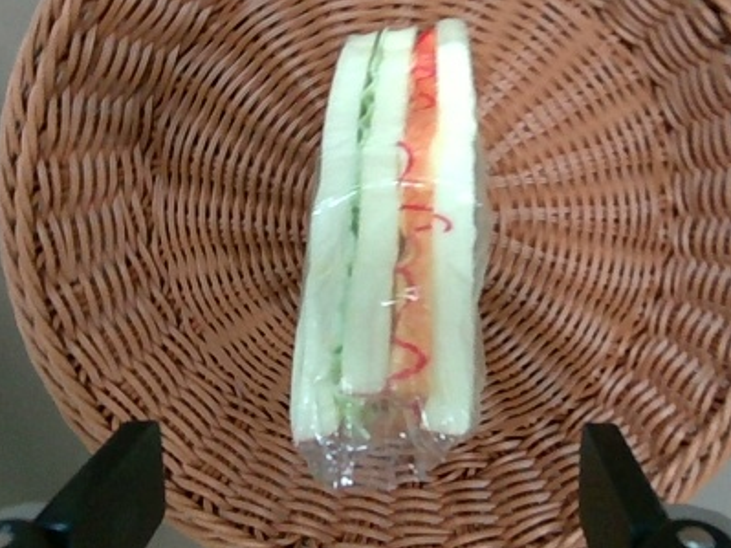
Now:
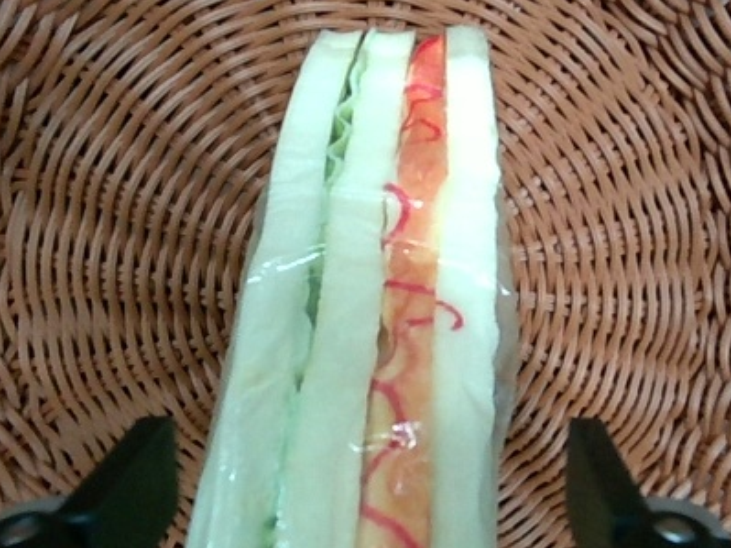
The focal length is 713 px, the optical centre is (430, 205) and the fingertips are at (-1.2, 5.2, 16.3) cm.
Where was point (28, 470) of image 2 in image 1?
[189, 366]
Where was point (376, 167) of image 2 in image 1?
[391, 131]
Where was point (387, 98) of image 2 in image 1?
[397, 80]
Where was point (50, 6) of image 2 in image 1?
[161, 42]
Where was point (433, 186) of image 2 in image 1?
[428, 139]
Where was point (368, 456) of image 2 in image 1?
[392, 308]
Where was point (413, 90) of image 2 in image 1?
[415, 71]
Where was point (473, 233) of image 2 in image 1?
[457, 168]
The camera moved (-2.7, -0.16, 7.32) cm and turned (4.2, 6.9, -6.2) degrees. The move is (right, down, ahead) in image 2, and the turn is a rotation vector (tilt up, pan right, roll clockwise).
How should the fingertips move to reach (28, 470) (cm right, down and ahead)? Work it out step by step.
Same point in image 1: (189, 366)
Lens distortion: small
With the camera's turn undone = (189, 366) rotated by (-4.2, -6.9, 6.2) degrees = (63, 398)
Shift in y = 398 - 470 = -72 px
Pixels from centre = 398 - 205 = 193 px
Depth = (focal length · move down - pixels from centre · move ahead) / shift = (713 · (-0.16) - 193 · 7.32) / (-72) = (-114.08 - 1412.76) / (-72) = -1526.84 / (-72) = 21.2 cm
Right of the camera = (x - centre x) · depth / focal length = (28 - 430) · 21.2 / 713 = -12.0 cm
Down from the camera = (y - centre y) · depth / focal length = (470 - 205) · 21.2 / 713 = 7.9 cm
From the fingertips = (right, down, depth) - fingertips = (-12.0, 7.9, 21.2) - (-1.2, 5.2, 16.3) = (-10.8, 2.7, 4.9) cm
Is that point where the fingertips would close? no
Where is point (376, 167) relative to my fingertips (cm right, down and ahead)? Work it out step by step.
Same point in image 1: (391, 131)
Lens distortion: small
With the camera's turn undone = (391, 131) rotated by (-4.2, -6.9, 6.2) degrees = (310, 174)
Shift in x = 310 - 376 = -66 px
Pixels from centre = 310 - 430 = -120 px
Depth = (focal length · move right - pixels from centre · move ahead) / shift = (713 · (-2.7) - (-120) · 7.32) / (-66) = (-1925.1 - (-878.4)) / (-66) = -1046.7 / (-66) = 15.9 cm
Right of the camera = (x - centre x) · depth / focal length = (376 - 430) · 15.9 / 713 = -1.2 cm
Down from the camera = (y - centre y) · depth / focal length = (167 - 205) · 15.9 / 713 = -0.8 cm
From the fingertips = (right, down, depth) - fingertips = (-1.2, -0.8, 15.9) - (-1.2, 5.2, 16.3) = (0.0, -6.0, -0.4) cm
Is that point where the fingertips would close? no
